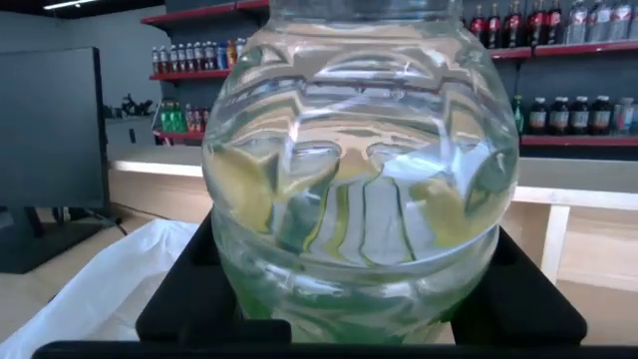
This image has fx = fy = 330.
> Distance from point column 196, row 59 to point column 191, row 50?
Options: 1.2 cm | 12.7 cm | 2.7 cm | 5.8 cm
5.8 cm
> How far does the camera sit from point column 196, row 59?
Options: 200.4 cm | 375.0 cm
200.4 cm
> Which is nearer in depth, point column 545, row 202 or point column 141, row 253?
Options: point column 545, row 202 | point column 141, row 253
point column 545, row 202
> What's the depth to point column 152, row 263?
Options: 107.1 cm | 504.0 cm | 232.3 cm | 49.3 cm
49.3 cm
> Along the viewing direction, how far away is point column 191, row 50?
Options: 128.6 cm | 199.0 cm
199.0 cm
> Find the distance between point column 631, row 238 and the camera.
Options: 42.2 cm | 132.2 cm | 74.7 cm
42.2 cm
